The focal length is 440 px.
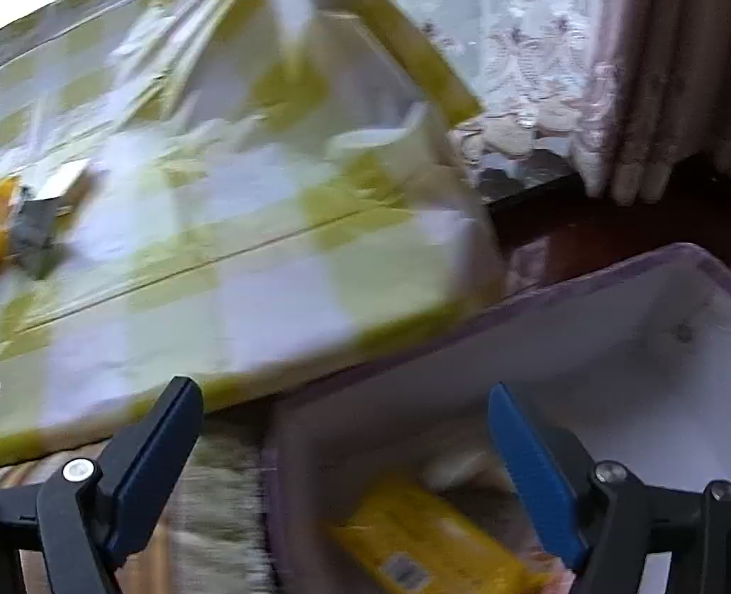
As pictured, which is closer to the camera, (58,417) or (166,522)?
(166,522)

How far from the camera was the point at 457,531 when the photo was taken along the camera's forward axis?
20.6 cm

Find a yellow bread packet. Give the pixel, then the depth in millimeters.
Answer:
(433, 563), 195 millimeters

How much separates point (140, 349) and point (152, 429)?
5.15 inches

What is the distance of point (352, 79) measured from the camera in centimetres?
25.3

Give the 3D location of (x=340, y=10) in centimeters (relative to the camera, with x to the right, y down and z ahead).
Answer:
(-1.5, -19.8, 25.5)

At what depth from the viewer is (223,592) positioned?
0.123 m

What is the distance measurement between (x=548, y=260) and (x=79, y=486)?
1.087 meters

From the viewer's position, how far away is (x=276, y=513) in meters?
0.170

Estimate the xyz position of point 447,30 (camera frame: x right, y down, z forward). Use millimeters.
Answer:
(176, -551, 777)

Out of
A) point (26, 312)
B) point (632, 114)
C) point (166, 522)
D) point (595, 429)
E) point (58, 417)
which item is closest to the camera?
point (166, 522)

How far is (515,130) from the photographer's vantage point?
97.1 cm

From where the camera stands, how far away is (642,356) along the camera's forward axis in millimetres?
311

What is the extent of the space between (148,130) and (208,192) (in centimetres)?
13.3

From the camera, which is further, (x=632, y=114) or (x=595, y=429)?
(x=632, y=114)

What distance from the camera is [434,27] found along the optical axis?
766mm

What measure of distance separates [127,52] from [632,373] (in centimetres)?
61.0

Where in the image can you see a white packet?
(458, 464)

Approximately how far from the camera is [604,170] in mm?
930
